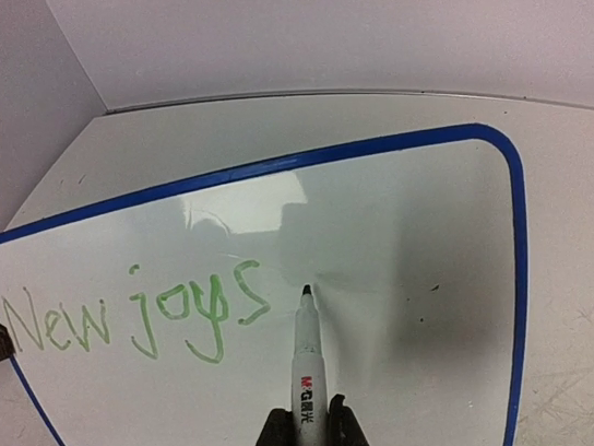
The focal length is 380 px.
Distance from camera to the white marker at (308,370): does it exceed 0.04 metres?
Yes.
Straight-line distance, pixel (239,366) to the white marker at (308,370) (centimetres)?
7.1 centimetres.
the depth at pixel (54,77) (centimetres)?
64.2 centimetres.
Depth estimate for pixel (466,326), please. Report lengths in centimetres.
13.9 centimetres.
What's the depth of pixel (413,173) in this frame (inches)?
5.1 inches.
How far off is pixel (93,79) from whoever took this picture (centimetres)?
72.8 centimetres.
